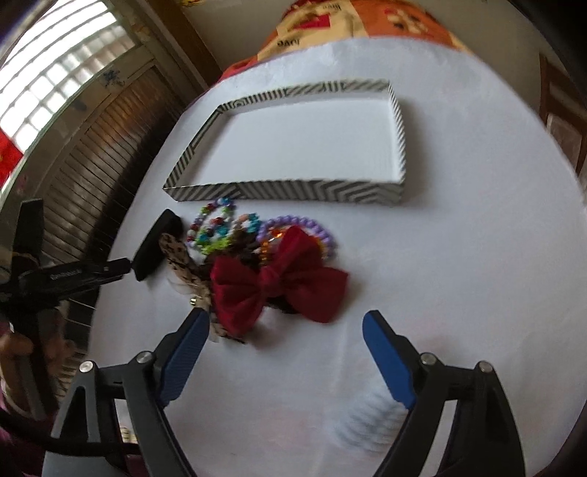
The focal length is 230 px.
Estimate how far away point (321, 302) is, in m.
0.175
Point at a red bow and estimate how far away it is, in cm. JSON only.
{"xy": [314, 288], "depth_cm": 17.5}
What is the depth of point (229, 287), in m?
0.171
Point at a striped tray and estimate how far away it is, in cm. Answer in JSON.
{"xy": [384, 189], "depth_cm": 18.7}
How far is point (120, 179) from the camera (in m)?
0.458
